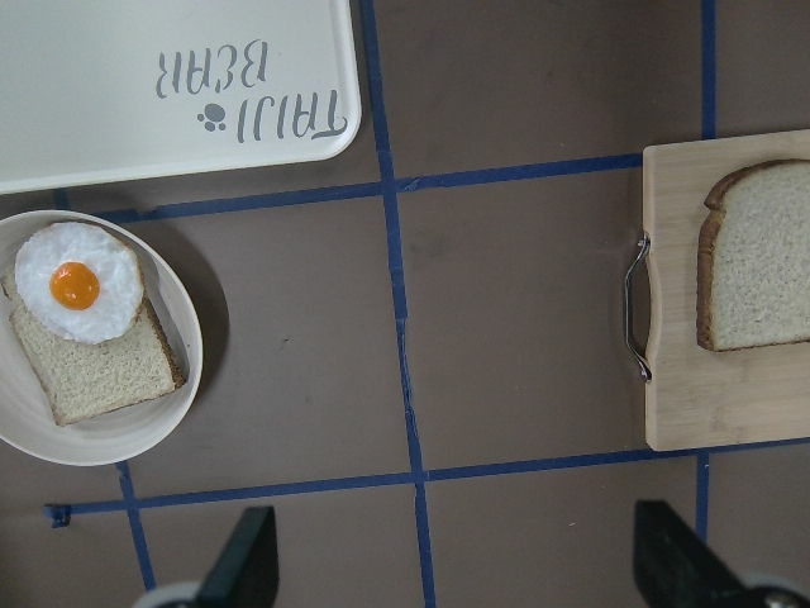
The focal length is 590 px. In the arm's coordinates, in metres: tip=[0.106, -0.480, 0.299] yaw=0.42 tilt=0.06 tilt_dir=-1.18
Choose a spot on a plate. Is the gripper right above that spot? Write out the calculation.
Plate: pixel (122, 433)
Going straight down, the gripper lands at: (424, 312)
Offset right in the image ≈ -0.245 m
Offset up in the image ≈ -0.092 m
Image right, in the arm's axes = (cos(yaw), sin(yaw)) = (cos(0.42), sin(0.42)) = (0.913, 0.408)
Image up, in the arm's axes = (-sin(yaw), cos(yaw)) = (-0.408, 0.913)
Move = offset right * image right + offset up * image up = -0.245 * (0.913, 0.408) + (-0.092) * (-0.408, 0.913) = (-0.186, -0.184) m
Target = tip + move = (0.106, -0.480) + (-0.186, -0.184) = (-0.080, -0.664) m
Distance to move = sqrt((-0.186)^2 + (-0.184)^2) = 0.262 m
Lined up (within 0.02 m)? 0.262 >= 0.02, so no
